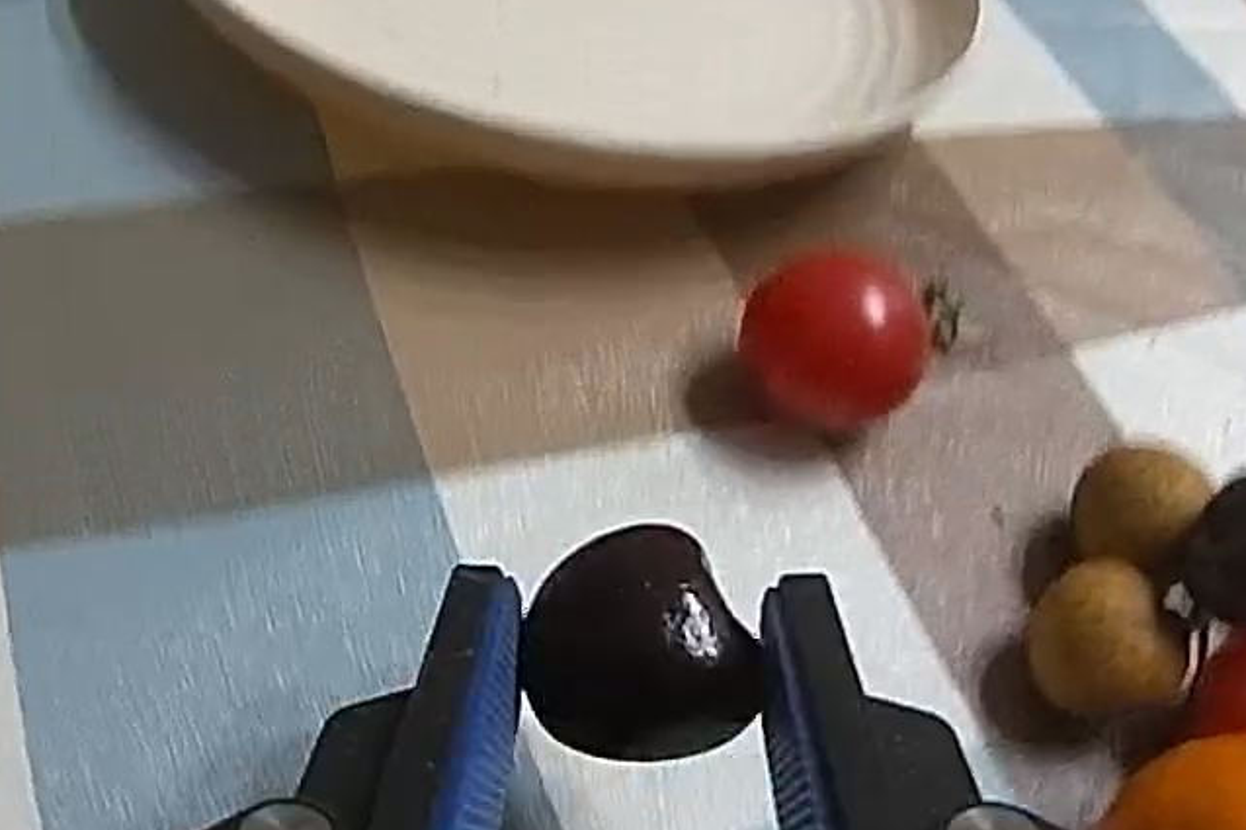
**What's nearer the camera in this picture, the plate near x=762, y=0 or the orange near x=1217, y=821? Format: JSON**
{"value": "orange"}

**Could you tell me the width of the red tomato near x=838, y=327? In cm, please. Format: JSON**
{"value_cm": 3}

